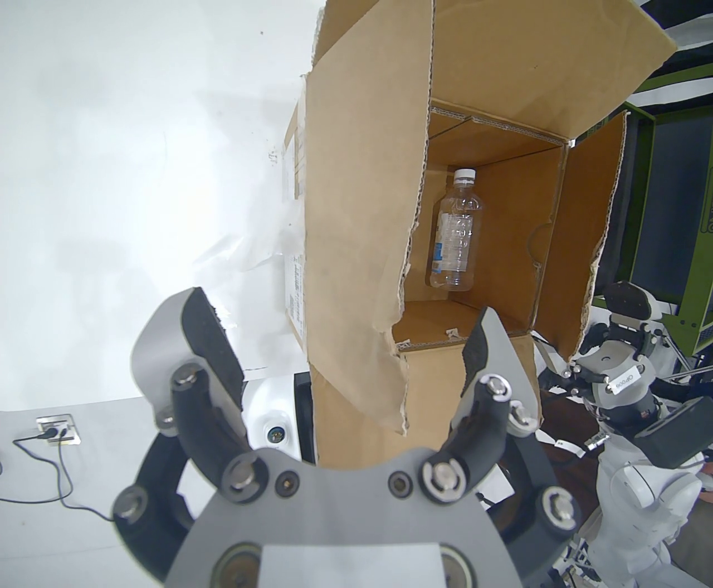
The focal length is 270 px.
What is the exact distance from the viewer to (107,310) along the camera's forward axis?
31.6cm

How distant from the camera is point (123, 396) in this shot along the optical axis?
0.343 meters

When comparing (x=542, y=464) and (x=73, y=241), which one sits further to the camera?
(x=73, y=241)

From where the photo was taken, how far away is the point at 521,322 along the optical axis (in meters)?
0.323

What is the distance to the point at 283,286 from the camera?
0.385 metres

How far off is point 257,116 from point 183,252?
0.193 m

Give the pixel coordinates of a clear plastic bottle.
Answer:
(453, 233)

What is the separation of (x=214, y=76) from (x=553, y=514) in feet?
1.454

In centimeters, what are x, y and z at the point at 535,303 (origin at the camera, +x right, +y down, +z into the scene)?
(22.5, 0.7, 30.9)

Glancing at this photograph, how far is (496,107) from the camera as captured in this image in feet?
0.730

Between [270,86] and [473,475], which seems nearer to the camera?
[473,475]

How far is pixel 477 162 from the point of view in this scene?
340 millimetres

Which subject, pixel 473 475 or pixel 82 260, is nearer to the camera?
pixel 473 475

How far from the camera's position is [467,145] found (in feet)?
0.938

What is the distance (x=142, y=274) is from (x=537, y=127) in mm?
467

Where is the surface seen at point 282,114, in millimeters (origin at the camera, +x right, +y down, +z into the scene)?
(-81, -232, 331)

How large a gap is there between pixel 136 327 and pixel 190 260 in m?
0.111

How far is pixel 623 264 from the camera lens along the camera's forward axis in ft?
3.309
